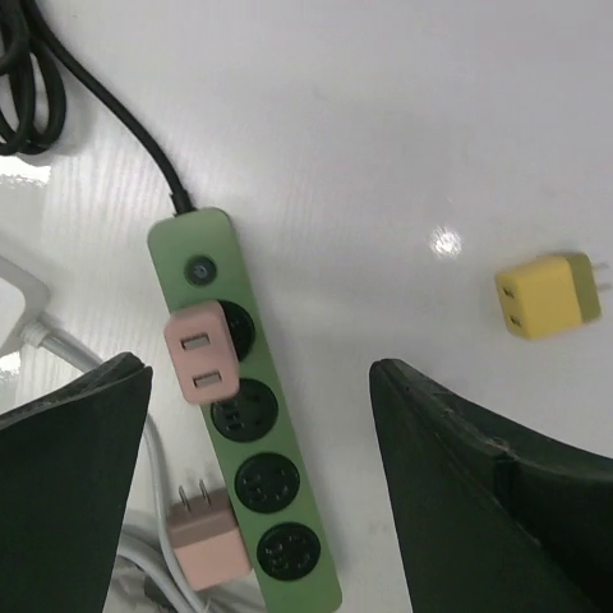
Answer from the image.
Suppose the green power strip gets nudged to the right in the picture; would it end up more centred?
yes
With x growing to the right, is centre_x minus the green power strip's x greater than zero?
yes
